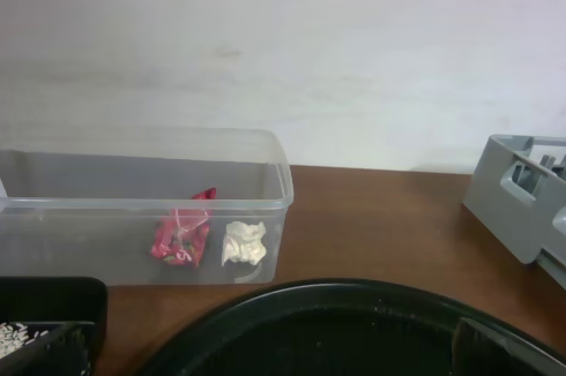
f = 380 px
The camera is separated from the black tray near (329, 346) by 303 mm.
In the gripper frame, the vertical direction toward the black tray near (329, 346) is down.
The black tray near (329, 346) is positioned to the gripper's right.
